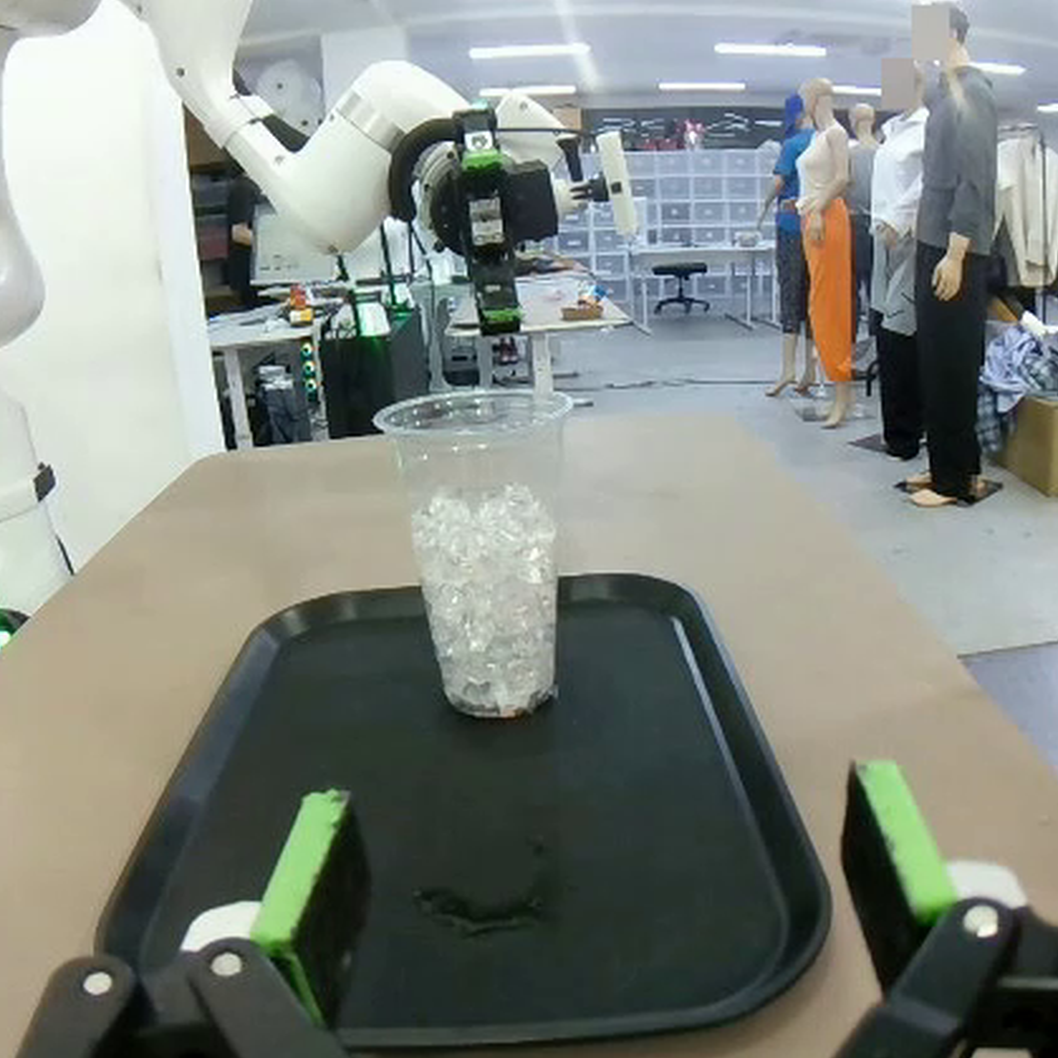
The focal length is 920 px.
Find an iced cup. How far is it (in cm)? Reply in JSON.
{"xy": [478, 455], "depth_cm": 39.0}
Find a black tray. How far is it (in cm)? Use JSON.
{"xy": [630, 804], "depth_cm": 34.9}
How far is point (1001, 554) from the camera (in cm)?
270.4
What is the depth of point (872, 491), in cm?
337.5
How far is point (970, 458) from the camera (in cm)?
319.3
